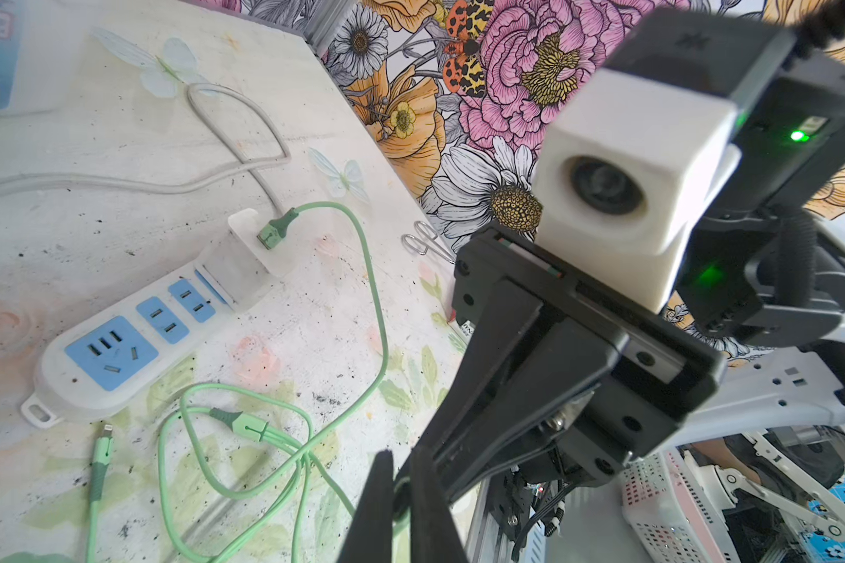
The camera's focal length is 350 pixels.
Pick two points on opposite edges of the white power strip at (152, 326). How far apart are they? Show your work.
Actual span ≈ 5.9 cm
Edges: (130, 295), (177, 362)
Span in the image = √((177 − 130)² + (362 − 295)²) = 82 px
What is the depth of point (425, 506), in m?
0.07
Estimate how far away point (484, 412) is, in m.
0.12
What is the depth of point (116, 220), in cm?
27.6
